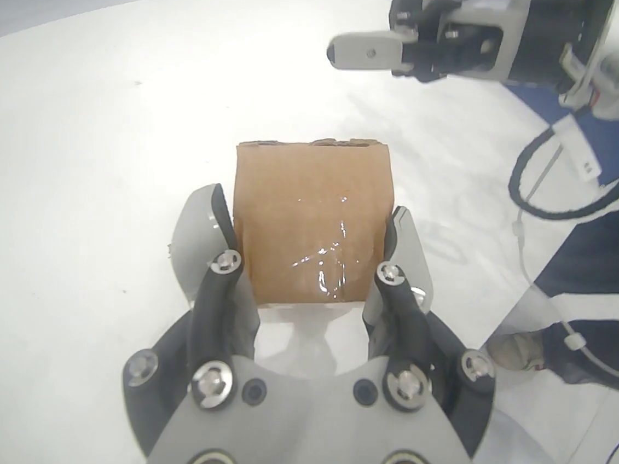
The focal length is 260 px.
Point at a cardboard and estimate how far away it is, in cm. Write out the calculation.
Location: (313, 208)
Endpoints: (311, 143), (316, 302)
Span in the image = sqrt((316 - 311)^2 + (302 - 143)^2) = 159 px
True span ≈ 7.7 cm
Depth = focal length * true span / span in the image = 260 * 7.7 / 159 = 12.6 cm
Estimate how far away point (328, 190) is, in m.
0.127
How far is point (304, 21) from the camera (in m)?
0.399
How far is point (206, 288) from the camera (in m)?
0.083
